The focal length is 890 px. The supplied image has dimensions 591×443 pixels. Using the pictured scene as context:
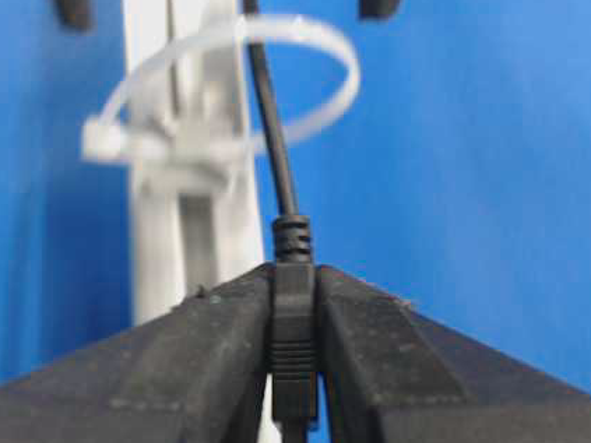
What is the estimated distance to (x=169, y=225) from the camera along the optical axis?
19.8cm

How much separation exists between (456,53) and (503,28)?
0.069 feet

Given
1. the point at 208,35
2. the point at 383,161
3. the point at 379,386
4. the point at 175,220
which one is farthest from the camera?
the point at 383,161

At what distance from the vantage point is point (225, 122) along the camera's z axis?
21.0 centimetres

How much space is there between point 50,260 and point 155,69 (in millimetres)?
70

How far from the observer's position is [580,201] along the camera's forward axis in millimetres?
259

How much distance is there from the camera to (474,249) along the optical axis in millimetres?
246

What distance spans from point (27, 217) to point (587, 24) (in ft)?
0.619

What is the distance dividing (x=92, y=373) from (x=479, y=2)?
23.7 cm

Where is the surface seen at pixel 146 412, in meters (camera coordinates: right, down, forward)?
(-0.013, 0.016, 0.074)

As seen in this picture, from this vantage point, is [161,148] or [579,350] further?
[579,350]

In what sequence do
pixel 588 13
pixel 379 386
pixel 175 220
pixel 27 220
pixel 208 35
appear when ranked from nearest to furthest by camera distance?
pixel 379 386
pixel 208 35
pixel 175 220
pixel 27 220
pixel 588 13

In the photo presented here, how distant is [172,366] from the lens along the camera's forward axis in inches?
3.49

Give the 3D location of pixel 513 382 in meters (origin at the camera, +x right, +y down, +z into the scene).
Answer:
(0.020, 0.015, 0.082)

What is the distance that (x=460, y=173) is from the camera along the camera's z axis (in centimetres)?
25.7

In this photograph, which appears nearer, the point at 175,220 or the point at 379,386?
the point at 379,386

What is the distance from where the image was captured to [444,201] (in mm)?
252

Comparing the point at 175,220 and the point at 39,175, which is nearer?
the point at 175,220

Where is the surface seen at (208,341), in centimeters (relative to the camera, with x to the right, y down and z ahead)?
(-1.0, 1.3, 9.9)

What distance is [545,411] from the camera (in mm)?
73

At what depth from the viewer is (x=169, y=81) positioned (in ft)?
0.705

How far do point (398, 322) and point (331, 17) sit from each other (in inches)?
7.27

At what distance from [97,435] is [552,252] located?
199 mm
